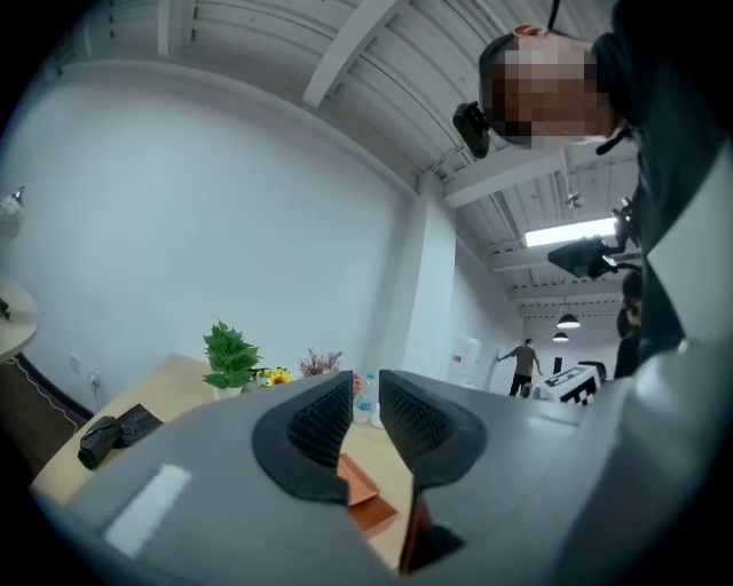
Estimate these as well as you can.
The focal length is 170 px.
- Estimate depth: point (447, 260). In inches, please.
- Around 61.1 in
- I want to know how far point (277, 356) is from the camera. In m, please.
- Around 0.947 m
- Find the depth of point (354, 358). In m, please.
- Around 1.229 m
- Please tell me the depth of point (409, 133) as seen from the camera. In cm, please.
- Around 128.0 cm
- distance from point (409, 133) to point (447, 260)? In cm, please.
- Around 129.0 cm
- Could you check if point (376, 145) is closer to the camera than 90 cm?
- No
